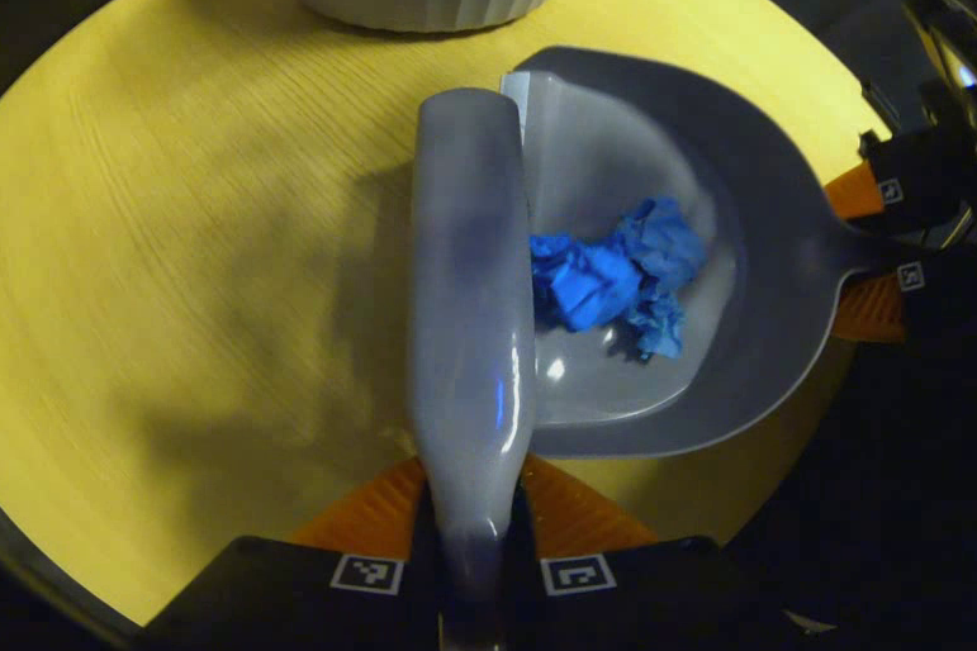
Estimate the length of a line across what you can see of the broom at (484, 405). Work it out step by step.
Real size ≈ 3.6 cm
Edges: (410, 408), (533, 404)
Size in pixels = √((533 - 410)² + (408 - 404)²) = 123 px
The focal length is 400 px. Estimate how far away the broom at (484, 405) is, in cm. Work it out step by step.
Depth = focal length × real size / size in pixels = 400 × 3.6 / 123 = 11.7 cm
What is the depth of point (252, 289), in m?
0.17
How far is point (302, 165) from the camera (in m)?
0.18
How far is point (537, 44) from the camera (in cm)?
20.9
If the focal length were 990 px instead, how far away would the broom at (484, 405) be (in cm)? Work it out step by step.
Depth = focal length × real size / size in pixels = 990 × 3.6 / 123 = 29.0 cm
